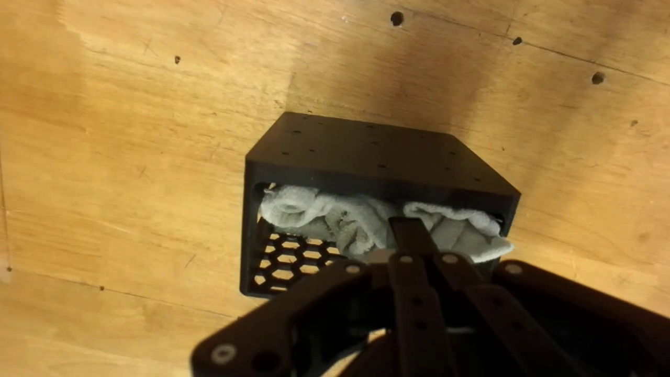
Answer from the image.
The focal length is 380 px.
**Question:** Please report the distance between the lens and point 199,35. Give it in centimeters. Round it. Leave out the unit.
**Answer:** 29

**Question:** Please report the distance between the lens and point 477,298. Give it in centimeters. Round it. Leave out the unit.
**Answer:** 10

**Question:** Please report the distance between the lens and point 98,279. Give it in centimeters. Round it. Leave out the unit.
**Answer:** 37

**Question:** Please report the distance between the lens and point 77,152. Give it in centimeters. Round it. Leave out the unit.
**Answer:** 32

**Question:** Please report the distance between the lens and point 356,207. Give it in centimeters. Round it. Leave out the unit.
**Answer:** 19

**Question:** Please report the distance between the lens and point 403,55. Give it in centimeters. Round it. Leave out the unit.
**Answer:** 29

